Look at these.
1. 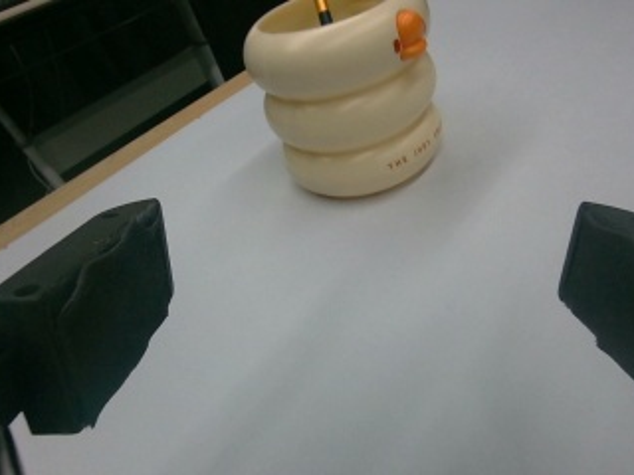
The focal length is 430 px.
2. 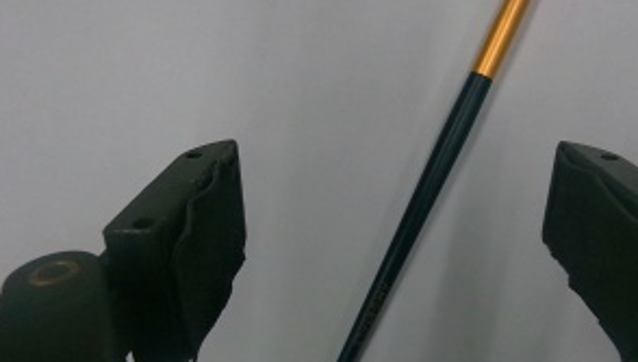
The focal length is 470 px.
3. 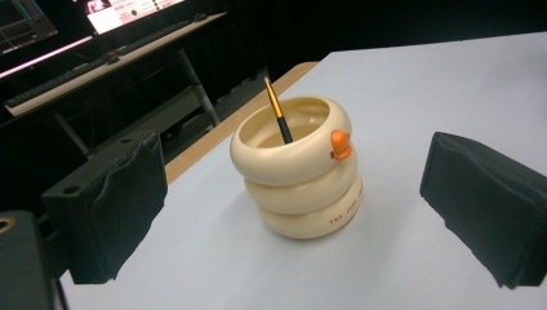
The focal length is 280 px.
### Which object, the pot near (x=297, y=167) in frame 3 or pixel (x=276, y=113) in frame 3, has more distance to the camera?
pixel (x=276, y=113) in frame 3

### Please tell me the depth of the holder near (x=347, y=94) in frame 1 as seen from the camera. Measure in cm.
21.7

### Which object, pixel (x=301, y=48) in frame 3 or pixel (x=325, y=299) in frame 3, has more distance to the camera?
pixel (x=301, y=48) in frame 3

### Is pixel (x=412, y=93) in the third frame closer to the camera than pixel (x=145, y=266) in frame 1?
No.

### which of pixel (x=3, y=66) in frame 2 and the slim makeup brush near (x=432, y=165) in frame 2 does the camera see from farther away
pixel (x=3, y=66) in frame 2

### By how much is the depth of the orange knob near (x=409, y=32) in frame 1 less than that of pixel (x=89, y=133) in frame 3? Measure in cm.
126.9

